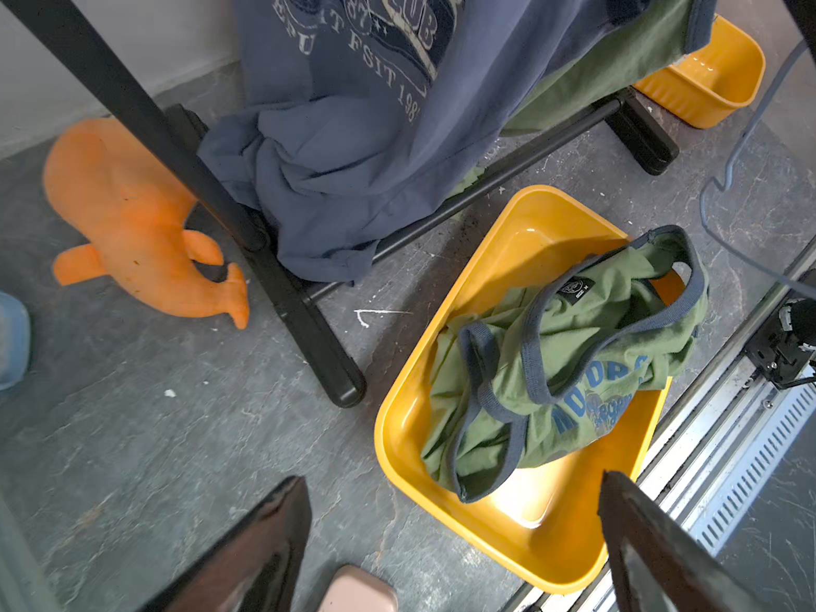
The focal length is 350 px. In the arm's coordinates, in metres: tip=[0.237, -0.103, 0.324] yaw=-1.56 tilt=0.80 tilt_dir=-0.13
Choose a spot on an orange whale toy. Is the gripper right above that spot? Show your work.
Orange whale toy: at (133, 217)
Where the gripper would land: (416, 443)
Offset right in the picture ≈ -0.277 m
Offset up in the picture ≈ 0.195 m
Picture right, in the arm's axes = (cos(yaw), sin(yaw)) = (cos(-1.56), sin(-1.56)) = (0.011, -1.000)
Picture up, in the arm's axes = (-sin(yaw), cos(yaw)) = (1.000, 0.011)
Move = offset right × picture right + offset up × picture up = -0.277 × (0.011, -1.000) + 0.195 × (1.000, 0.011) = (0.192, 0.279) m
Goal = tip + move = (0.237, -0.103) + (0.192, 0.279) = (0.429, 0.176) m
Distance to move = √(0.192² + 0.279²) = 0.339 m
Lined up (within 0.02 m)? 0.339 ≥ 0.02, so no
